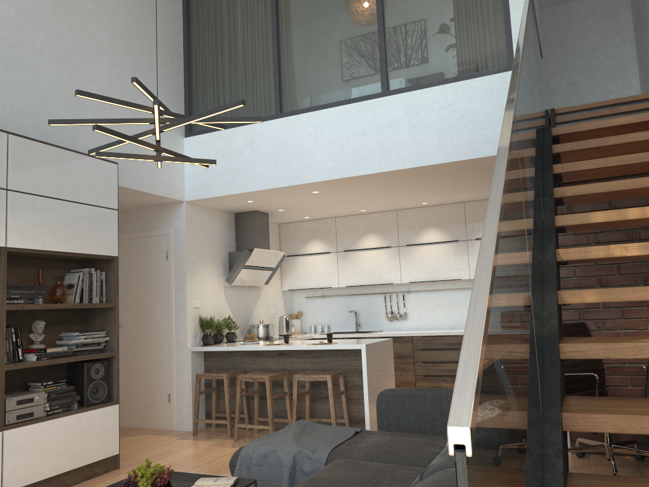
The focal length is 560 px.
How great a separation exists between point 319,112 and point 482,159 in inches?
64.2

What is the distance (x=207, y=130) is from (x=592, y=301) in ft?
15.7

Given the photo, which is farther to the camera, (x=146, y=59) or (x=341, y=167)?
(x=146, y=59)

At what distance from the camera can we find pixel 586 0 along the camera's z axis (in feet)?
27.5

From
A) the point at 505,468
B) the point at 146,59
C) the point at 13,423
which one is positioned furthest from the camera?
the point at 146,59

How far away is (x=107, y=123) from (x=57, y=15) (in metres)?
2.51

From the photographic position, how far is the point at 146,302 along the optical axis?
242 inches

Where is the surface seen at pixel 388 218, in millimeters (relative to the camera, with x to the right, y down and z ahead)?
(823, -324, 7266)

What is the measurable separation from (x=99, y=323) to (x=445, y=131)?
3353mm

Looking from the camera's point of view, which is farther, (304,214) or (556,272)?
(304,214)

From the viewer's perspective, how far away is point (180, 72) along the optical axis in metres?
6.17

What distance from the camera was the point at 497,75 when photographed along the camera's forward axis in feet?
15.7

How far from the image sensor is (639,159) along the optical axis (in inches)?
114

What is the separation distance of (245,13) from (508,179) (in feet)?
17.7

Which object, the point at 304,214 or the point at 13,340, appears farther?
the point at 304,214

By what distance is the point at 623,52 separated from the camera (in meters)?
8.11

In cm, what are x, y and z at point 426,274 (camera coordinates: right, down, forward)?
(127, 38, 700)

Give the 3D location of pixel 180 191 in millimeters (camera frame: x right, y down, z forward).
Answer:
(-1537, -557, 5992)

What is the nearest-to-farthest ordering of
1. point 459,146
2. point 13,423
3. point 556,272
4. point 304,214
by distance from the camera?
point 556,272
point 13,423
point 459,146
point 304,214

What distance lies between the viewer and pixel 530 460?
1.17 metres

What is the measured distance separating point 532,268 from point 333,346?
367 cm

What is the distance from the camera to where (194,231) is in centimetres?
616

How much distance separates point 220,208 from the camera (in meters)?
6.58
